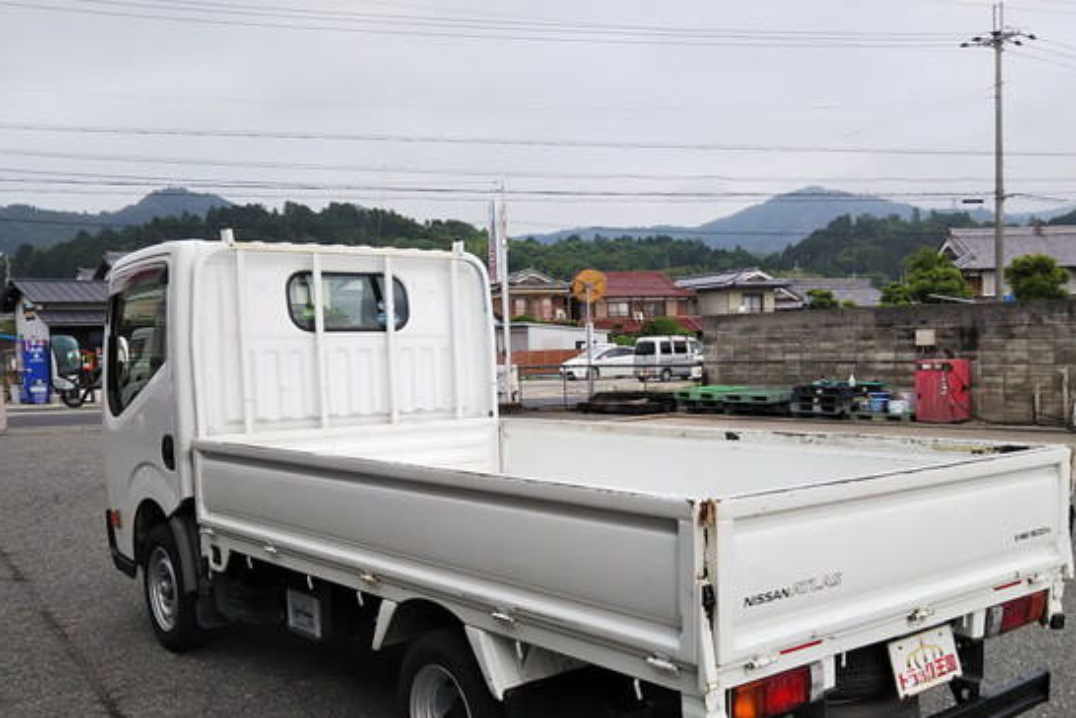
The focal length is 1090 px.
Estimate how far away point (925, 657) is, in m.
3.33
